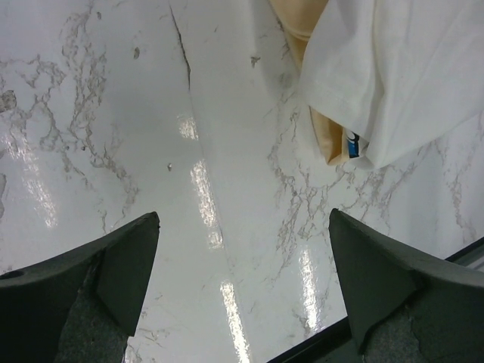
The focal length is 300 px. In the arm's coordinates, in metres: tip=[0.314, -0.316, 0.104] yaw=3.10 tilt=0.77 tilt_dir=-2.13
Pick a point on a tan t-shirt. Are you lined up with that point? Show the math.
Tan t-shirt: pixel (325, 139)
Going straight down, the gripper lands at: (194, 183)
Error right in the picture: about 0.121 m
Error up in the picture: about 0.028 m
Picture right, in the arm's axes = (cos(yaw), sin(yaw)) = (cos(3.10), sin(3.10)) = (-0.999, 0.042)
Picture up, in the arm's axes = (-sin(yaw), cos(yaw)) = (-0.042, -0.999)
Move = error right * picture right + error up * picture up = 0.121 * (-0.999, 0.042) + 0.028 * (-0.042, -0.999) = (-0.122, -0.023) m
Target = tip + move = (0.314, -0.316) + (-0.122, -0.023) = (0.192, -0.339) m
Length of the move = sqrt((-0.122)^2 + (-0.023)^2) = 0.124 m
Lined up (within 0.02 m)? 0.124 >= 0.02, so no
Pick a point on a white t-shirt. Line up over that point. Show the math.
White t-shirt: pixel (401, 75)
Going straight down, the gripper lands at: (194, 183)
Error right in the picture: about 0.107 m
Error up in the picture: about 0.075 m
Picture right, in the arm's axes = (cos(yaw), sin(yaw)) = (cos(3.10), sin(3.10)) = (-0.999, 0.042)
Picture up, in the arm's axes = (-sin(yaw), cos(yaw)) = (-0.042, -0.999)
Move = error right * picture right + error up * picture up = 0.107 * (-0.999, 0.042) + 0.075 * (-0.042, -0.999) = (-0.110, -0.070) m
Target = tip + move = (0.314, -0.316) + (-0.110, -0.070) = (0.204, -0.386) m
Length of the move = sqrt((-0.110)^2 + (-0.070)^2) = 0.130 m
Lined up to begin with (within 0.02 m)? 0.130 >= 0.02, so no
